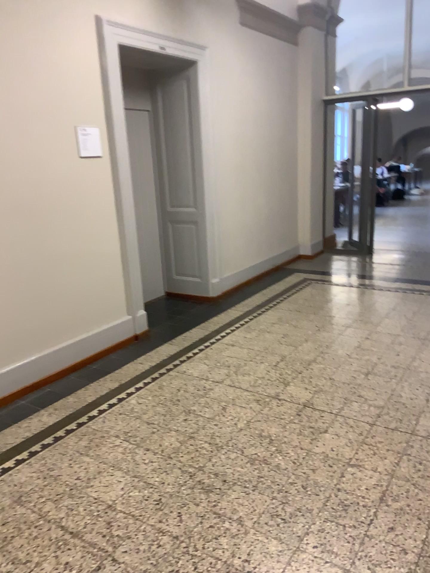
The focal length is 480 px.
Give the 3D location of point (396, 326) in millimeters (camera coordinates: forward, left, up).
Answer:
(3977, -1524, -389)

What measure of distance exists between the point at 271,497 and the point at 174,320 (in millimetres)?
2502

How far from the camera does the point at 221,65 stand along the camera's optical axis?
492 centimetres

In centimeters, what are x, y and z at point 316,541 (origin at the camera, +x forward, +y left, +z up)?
(184, -39, -101)

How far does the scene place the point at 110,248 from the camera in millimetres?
3824

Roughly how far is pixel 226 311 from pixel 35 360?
1906 mm

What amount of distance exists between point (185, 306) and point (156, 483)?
272 centimetres

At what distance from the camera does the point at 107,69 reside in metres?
3.58

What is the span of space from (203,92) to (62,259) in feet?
7.59

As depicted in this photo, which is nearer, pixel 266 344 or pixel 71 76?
pixel 71 76

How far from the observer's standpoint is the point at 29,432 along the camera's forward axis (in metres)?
2.70

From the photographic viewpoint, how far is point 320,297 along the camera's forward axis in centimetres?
484

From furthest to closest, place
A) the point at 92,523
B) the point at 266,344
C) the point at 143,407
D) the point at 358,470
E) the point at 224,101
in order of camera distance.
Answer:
1. the point at 224,101
2. the point at 266,344
3. the point at 143,407
4. the point at 358,470
5. the point at 92,523

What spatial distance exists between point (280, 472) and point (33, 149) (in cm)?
248

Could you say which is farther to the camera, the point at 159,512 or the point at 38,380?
the point at 38,380

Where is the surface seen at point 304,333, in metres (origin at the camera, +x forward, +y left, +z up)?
(3.95, -0.75, -0.44)

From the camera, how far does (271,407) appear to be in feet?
9.30

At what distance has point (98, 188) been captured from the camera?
3.65 metres

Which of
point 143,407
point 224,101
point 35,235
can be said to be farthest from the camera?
point 224,101

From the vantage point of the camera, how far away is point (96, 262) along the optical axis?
12.2ft

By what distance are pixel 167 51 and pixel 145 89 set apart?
0.69 metres

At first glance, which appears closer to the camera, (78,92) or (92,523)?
(92,523)

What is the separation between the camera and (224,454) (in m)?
2.42
